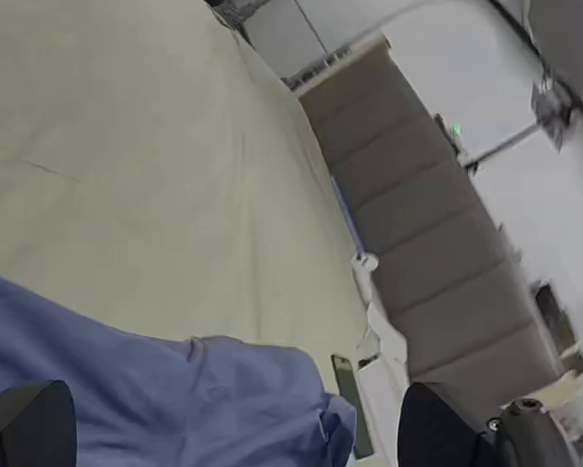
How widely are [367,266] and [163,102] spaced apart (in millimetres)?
734

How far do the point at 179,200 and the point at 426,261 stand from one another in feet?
2.545

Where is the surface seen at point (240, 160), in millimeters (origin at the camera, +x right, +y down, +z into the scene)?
(-87, -124, 712)

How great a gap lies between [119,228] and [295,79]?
110.06 inches

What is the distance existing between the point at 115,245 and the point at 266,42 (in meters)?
3.195

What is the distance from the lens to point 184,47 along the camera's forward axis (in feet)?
2.347

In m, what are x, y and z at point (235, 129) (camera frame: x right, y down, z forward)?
(-0.103, -0.192, 0.761)

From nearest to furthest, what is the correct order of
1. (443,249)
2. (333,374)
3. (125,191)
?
(125,191)
(333,374)
(443,249)

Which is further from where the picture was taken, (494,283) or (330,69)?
(330,69)

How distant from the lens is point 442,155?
113.1 centimetres

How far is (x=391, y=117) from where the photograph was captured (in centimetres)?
122.9

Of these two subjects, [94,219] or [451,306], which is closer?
[94,219]

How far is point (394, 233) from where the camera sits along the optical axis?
1127 mm

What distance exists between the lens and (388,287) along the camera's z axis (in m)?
1.094

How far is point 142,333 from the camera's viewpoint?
0.327 m

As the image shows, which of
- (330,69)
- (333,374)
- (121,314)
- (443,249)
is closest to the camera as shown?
(121,314)

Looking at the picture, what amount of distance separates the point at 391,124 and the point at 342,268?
0.485 m

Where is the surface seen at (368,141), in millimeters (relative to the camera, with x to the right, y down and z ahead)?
(235, -271, 1237)

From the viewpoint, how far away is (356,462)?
0.586 m

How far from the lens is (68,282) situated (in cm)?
27.4

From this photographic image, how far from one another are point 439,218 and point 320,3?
8.521ft

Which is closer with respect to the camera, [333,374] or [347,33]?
[333,374]

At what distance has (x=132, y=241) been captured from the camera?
14.29 inches
